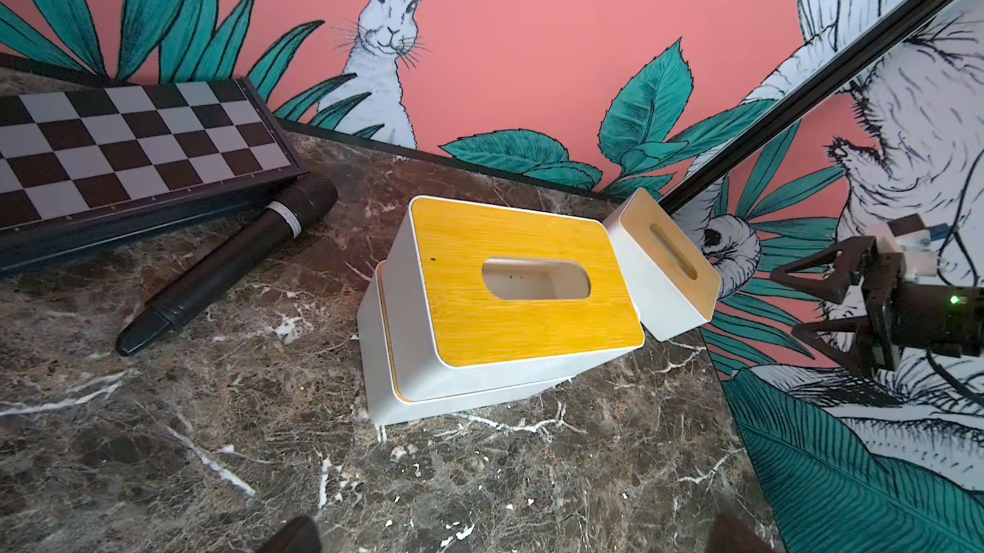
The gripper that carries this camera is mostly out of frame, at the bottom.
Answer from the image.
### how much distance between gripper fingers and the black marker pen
382 millimeters

